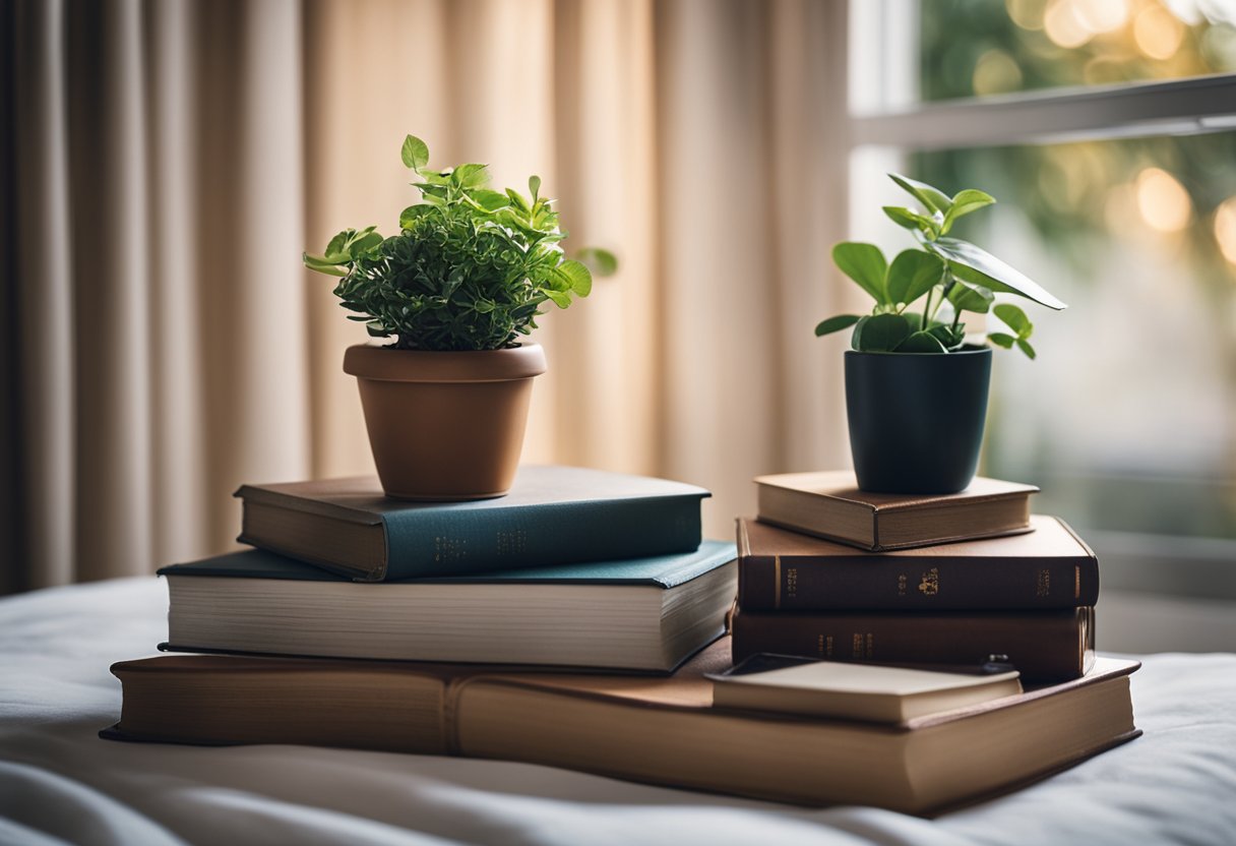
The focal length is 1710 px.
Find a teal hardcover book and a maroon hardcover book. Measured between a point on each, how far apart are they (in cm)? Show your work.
Teal hardcover book: at (461, 610), depth ≈ 88.2 cm
Maroon hardcover book: at (916, 572), depth ≈ 86.1 cm
Difference across the image ≈ 23.2 cm
Depth difference = 88.2 − 86.1 = 2.1 cm
Distance = √(difference across the image² + depth difference²) = √(23.2² + 2.1²) = 23.3 cm
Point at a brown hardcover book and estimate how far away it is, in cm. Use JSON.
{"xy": [629, 729], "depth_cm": 81.1}
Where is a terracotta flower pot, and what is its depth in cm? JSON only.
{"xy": [445, 418], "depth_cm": 94.9}
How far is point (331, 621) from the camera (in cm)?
89.5
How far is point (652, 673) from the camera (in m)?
0.859
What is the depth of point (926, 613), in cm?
86.4
